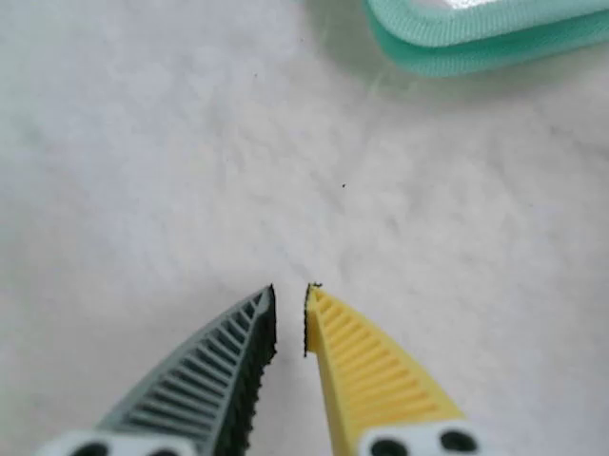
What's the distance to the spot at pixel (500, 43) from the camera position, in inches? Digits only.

6.4

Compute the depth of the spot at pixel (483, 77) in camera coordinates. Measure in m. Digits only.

0.173

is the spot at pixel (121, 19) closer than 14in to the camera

yes

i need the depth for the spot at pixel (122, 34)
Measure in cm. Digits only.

18.3

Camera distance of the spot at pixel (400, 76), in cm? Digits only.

17.6

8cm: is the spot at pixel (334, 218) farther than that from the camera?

yes

